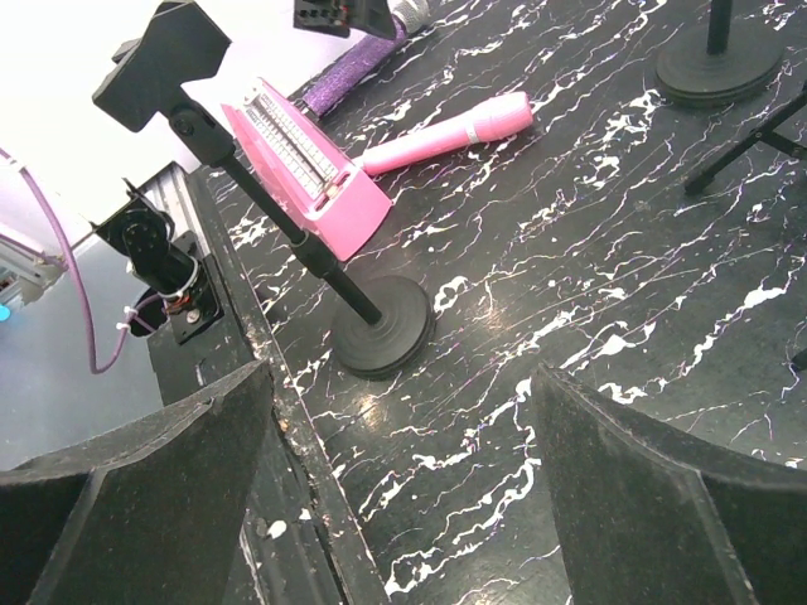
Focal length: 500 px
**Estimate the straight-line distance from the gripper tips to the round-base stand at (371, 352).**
32.1cm

